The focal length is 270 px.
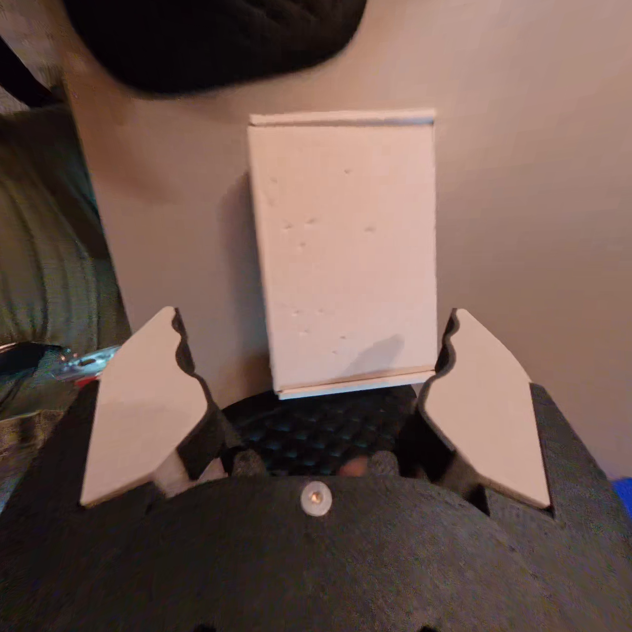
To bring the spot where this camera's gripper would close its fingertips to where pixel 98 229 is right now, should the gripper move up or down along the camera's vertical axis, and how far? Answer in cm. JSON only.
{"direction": "up", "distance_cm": 8.4}

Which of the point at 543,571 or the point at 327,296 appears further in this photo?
the point at 327,296

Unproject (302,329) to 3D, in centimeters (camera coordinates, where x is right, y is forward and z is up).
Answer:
(-0.8, 15.3, -0.8)

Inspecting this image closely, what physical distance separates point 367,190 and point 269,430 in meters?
0.173

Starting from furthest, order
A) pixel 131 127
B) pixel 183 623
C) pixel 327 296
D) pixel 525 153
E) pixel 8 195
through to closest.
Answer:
pixel 8 195 → pixel 525 153 → pixel 131 127 → pixel 327 296 → pixel 183 623

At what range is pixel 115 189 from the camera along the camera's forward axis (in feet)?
0.581

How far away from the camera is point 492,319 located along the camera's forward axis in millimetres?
230

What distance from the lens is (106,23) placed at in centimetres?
15.1

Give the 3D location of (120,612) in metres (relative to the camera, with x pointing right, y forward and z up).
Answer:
(-0.028, 0.038, -0.042)

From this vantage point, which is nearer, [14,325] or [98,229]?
[14,325]

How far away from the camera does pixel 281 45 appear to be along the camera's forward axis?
0.549 feet

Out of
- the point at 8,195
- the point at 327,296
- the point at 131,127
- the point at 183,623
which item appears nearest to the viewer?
the point at 183,623

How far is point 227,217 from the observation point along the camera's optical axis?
0.622 feet

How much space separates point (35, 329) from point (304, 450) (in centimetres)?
27.0

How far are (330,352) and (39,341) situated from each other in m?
0.286

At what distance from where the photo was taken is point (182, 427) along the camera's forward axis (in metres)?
0.066

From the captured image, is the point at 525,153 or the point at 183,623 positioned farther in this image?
the point at 525,153

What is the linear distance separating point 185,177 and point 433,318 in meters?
0.190

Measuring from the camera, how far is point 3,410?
0.263 meters

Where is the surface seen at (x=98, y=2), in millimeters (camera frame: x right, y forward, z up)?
(-122, 148, 175)

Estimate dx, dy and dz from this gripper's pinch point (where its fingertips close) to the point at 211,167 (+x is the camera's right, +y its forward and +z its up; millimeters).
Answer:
(-72, 39, 95)

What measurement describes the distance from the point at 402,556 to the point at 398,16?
0.294 metres

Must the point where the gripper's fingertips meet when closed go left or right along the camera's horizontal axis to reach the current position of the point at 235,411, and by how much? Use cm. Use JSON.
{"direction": "left", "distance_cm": 6.0}

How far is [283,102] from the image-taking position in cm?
18.5

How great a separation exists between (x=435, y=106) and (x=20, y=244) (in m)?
0.367

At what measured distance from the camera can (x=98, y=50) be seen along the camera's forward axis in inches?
6.17

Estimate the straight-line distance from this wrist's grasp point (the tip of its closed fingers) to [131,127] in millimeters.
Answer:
170
